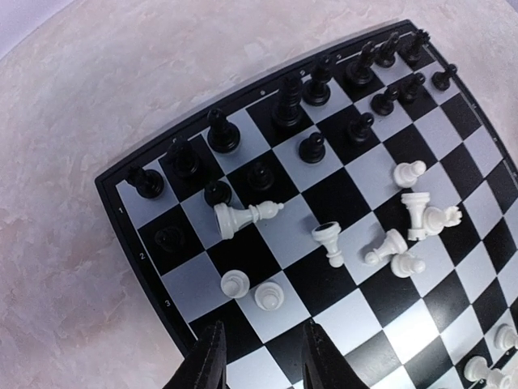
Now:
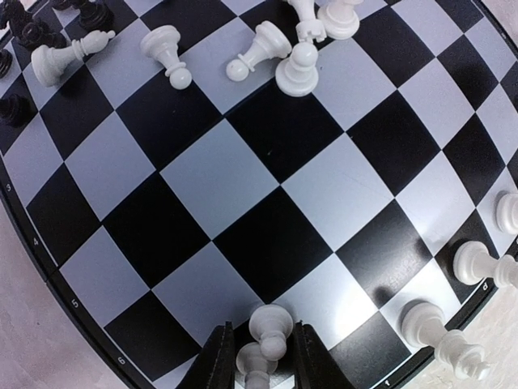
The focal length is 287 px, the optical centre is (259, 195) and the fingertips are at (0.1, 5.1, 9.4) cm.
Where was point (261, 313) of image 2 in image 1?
out of view
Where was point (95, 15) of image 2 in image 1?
[266, 184]
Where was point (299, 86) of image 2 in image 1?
[405, 274]
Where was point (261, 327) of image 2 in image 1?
out of view
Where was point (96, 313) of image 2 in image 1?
out of view
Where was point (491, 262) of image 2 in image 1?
[486, 371]
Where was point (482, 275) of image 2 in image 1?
[480, 377]
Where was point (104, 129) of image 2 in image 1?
[272, 282]
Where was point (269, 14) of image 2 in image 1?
[391, 209]
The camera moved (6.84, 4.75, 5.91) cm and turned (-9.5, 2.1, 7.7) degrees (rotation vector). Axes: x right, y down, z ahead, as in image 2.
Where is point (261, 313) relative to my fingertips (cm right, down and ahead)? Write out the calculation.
In image 1: out of view, so can't triangulate
Depth ≈ 9.5 cm
Right of the camera ≈ 0.1 cm
Down from the camera ≈ 4.2 cm
From the fingertips = (right, down, depth) - fingertips = (0.1, 4.2, 9.5) - (0.1, 5.1, 9.4) = (0.0, -0.9, 0.1) cm
Between the fingers? yes
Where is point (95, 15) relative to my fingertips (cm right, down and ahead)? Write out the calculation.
In image 1: (266, 184)
Lens distortion: too large to triangulate
Depth ≈ 9.5 cm
Right of the camera ≈ -7.3 cm
Down from the camera ≈ -8.0 cm
From the fingertips = (right, down, depth) - fingertips = (-7.3, -8.0, 9.5) - (0.1, 5.1, 9.4) = (-7.4, -13.1, 0.1) cm
Between the fingers? no
